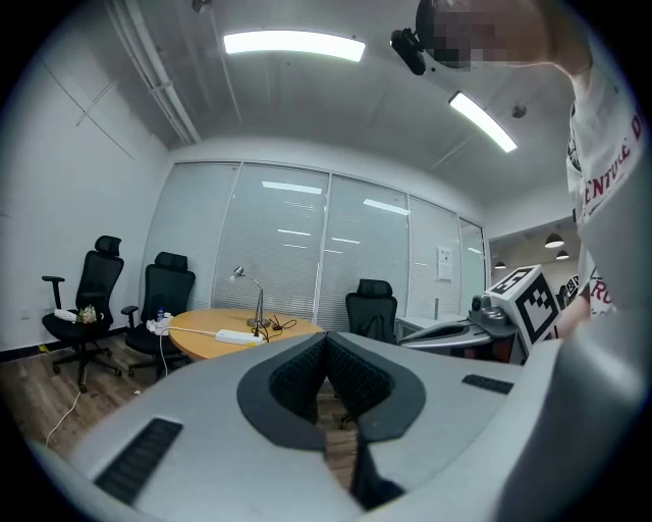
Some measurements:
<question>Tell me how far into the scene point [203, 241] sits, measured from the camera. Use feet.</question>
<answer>4.6</answer>
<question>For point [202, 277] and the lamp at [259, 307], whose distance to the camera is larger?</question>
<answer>point [202, 277]</answer>
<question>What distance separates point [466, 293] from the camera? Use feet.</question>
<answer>6.2</answer>
